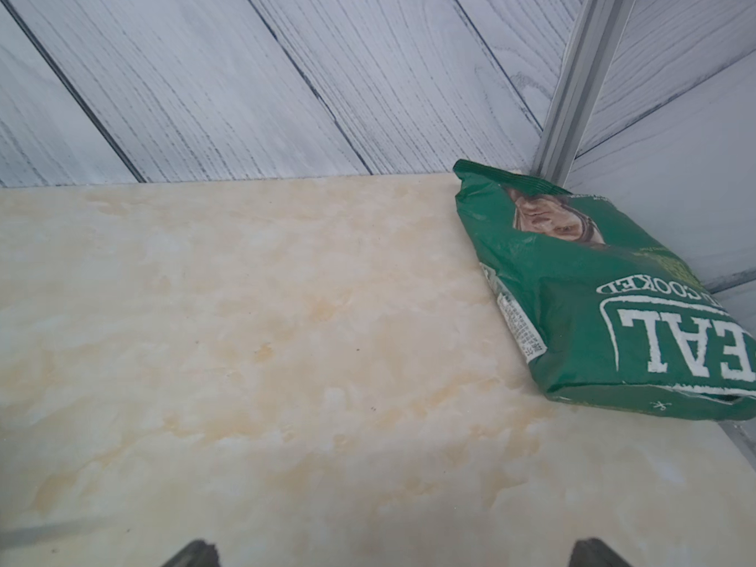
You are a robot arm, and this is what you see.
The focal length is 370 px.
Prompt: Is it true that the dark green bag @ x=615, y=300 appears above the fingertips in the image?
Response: Yes.

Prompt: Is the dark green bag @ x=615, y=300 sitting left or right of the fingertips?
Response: Right.

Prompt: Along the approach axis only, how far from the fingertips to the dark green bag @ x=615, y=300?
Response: Approx. 129 millimeters.

